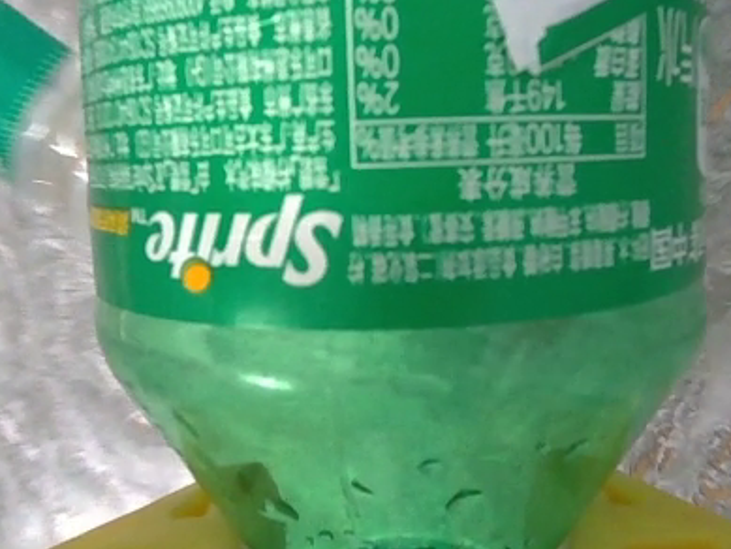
(1) Does the spot at (690, 486) or the green bottle at (391, 155) sit farther from the camera?
Solution: spot at (690, 486)
(2) Does the spot at (17, 536) or the spot at (138, 147) sit farther from the camera?
Solution: spot at (17, 536)
(3) Does the spot at (113, 450) or the spot at (203, 281) sit farther from the camera?
Solution: spot at (113, 450)
(4) how far away is the spot at (574, 508) from the camera in this shot
Use mm. Number only.
Solution: 66
(5) What's the distance from my viewpoint to the spot at (669, 271) (mm)? Number only.
Solution: 60
(6) Please compute the straight-line distance between the green bottle at (391, 155) and the spot at (574, 508). Use mm. Number only.
Solution: 37
